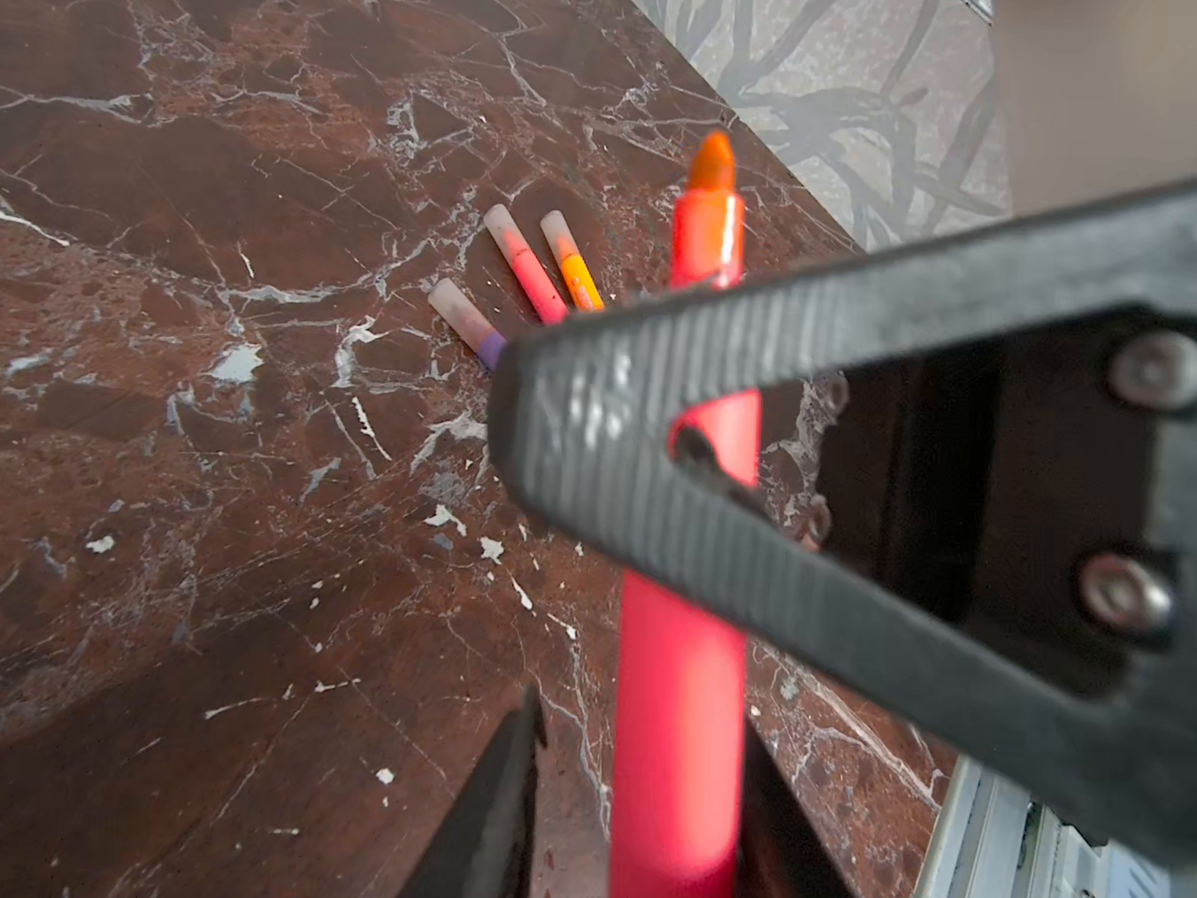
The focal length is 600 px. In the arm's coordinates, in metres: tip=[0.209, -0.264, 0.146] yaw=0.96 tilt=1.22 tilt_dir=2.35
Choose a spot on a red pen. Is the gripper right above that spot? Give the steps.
Red pen: pixel (679, 845)
Where the gripper would land: (622, 747)
Error right in the picture ≈ -0.005 m, after correcting for the viewing angle (in raw pixels, the point is right of the landing spot)
Error up in the picture ≈ -0.015 m
Picture right, in the arm's axes = (cos(yaw), sin(yaw)) = (cos(0.96), sin(0.96)) = (0.574, 0.819)
Picture up, in the arm's axes = (-sin(yaw), cos(yaw)) = (-0.819, 0.574)
Move = error right · picture right + error up · picture up = -0.005 · (0.574, 0.819) + (-0.015) · (-0.819, 0.574) = (0.009, -0.013) m
Goal = tip + move = (0.209, -0.264) + (0.009, -0.013) = (0.218, -0.277) m
Length of the move = √(0.009² + (-0.013)²) = 0.016 m
Lined up (within 0.02 m)? 0.016 < 0.02, so yes
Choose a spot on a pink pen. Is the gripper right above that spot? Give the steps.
Pink pen: pixel (533, 278)
Where the gripper would land: (622, 747)
Error right in the picture ≈ 0.002 m
Error up in the picture ≈ 0.248 m
Picture right, in the arm's axes = (cos(yaw), sin(yaw)) = (cos(0.96), sin(0.96)) = (0.574, 0.819)
Picture up, in the arm's axes = (-sin(yaw), cos(yaw)) = (-0.819, 0.574)
Move = error right · picture right + error up · picture up = 0.002 · (0.574, 0.819) + 0.248 · (-0.819, 0.574) = (-0.202, 0.144) m
Goal = tip + move = (0.209, -0.264) + (-0.202, 0.144) = (0.007, -0.120) m
Length of the move = √((-0.202)² + 0.144²) = 0.248 m
Lined up (within 0.02 m)? 0.248 ≥ 0.02, so no
